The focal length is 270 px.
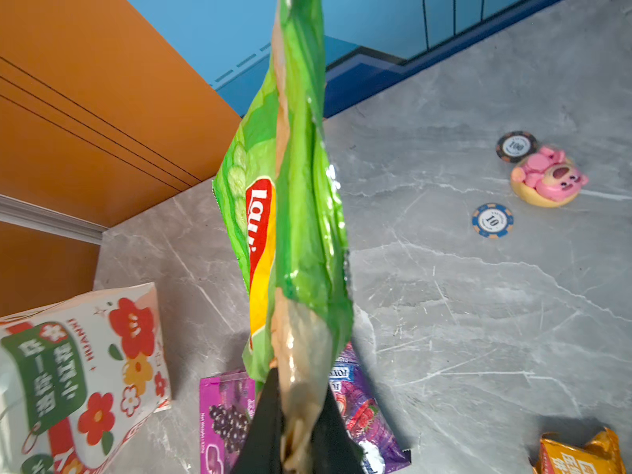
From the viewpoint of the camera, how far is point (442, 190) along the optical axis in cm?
37.3

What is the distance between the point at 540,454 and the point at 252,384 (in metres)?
0.293

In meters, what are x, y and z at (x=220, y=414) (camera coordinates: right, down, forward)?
(-0.126, 0.217, 0.346)

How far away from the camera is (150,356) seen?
0.342m

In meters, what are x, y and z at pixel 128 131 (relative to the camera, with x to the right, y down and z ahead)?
(-0.354, -0.186, 0.471)

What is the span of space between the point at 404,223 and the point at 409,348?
153 millimetres

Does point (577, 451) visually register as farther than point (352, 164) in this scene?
No

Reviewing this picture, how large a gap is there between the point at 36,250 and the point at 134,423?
0.610 metres

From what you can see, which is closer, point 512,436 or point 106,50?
point 512,436

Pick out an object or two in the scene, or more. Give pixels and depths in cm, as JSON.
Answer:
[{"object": "pink toy", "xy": [548, 181], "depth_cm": 29.7}]

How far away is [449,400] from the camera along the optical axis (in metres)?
0.312

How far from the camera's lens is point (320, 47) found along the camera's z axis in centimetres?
7.7

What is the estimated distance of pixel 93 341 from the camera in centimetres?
28.4

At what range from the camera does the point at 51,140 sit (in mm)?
459

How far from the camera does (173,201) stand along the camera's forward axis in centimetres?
63.2

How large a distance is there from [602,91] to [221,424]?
0.593 metres

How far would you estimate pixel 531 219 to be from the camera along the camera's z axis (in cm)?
32.4

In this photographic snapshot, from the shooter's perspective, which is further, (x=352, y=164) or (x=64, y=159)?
(x=64, y=159)
